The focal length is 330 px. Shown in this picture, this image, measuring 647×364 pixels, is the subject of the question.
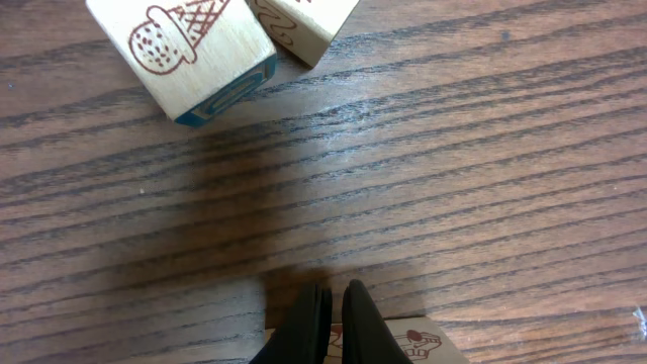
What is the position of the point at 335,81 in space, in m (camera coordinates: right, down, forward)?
(0.003, -0.034, 0.109)

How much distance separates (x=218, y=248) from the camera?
4.28 inches

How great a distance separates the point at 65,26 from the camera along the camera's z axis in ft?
0.310

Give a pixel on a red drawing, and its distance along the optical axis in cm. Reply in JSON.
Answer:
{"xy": [430, 340], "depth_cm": 10.7}

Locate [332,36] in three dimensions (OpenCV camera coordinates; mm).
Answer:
(2, -35, 79)

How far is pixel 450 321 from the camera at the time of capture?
0.126 m

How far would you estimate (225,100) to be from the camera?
0.299 ft

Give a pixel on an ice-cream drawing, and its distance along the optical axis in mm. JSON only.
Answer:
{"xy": [193, 51], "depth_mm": 73}

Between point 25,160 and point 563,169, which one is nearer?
point 25,160

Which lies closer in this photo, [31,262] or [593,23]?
[31,262]

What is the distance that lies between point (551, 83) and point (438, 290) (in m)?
0.089

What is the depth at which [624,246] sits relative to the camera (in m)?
0.136

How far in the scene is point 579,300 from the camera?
135 mm

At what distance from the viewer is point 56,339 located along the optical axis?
0.104m

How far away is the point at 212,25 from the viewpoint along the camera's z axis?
0.073m

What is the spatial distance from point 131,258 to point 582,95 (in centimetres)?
17.2

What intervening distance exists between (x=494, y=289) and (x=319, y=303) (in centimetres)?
7.9

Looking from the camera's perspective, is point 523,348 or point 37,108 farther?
point 523,348
